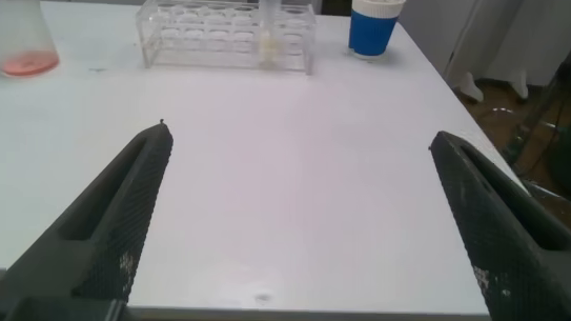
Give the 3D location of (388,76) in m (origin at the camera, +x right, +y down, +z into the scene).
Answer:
(0.151, -0.123, 0.502)

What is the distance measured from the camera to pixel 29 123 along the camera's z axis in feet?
1.200

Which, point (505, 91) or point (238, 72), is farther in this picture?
point (505, 91)

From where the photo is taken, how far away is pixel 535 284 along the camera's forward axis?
7.3cm

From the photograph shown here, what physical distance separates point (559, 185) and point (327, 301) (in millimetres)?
1579

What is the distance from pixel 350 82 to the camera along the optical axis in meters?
0.481

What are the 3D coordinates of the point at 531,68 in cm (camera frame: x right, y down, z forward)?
(132.4, -49.3, 185.7)

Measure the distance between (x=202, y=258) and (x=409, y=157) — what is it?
0.239 m

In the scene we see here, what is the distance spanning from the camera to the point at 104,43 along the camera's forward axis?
1.696 feet

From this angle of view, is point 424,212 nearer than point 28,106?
Yes

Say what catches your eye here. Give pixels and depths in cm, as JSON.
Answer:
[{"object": "white tube", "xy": [270, 19], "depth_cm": 45.5}]

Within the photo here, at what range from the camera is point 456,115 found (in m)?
0.442

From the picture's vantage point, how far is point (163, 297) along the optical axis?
0.779 feet

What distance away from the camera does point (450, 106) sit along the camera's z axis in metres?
0.453

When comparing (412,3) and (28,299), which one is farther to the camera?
(412,3)

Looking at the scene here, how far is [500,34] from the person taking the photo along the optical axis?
1722mm

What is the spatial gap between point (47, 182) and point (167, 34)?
0.257m

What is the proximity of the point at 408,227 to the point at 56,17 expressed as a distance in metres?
0.655
